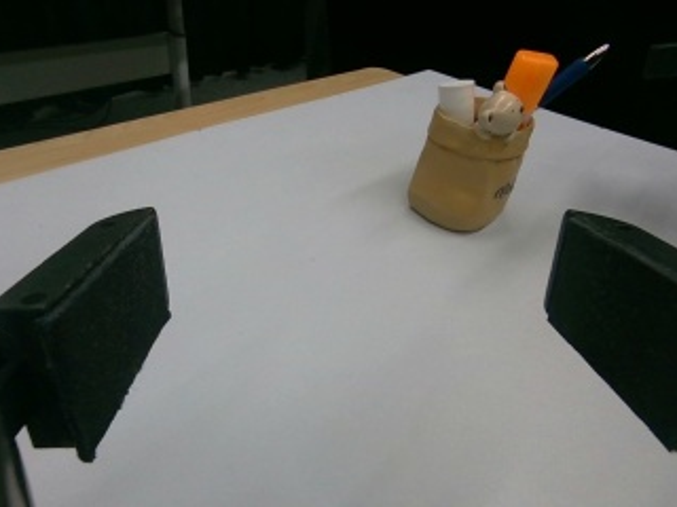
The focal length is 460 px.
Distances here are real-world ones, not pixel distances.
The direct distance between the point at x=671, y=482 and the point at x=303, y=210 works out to 264 millimeters.
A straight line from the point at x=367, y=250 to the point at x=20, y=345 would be 266 millimeters long.
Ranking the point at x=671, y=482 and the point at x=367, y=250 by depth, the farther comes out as the point at x=367, y=250.
